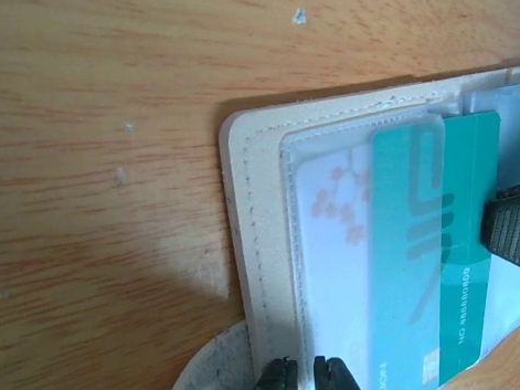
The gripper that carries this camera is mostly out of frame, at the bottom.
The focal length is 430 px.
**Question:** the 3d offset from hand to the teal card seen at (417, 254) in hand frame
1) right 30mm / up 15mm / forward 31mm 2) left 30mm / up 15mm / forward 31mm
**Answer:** 1

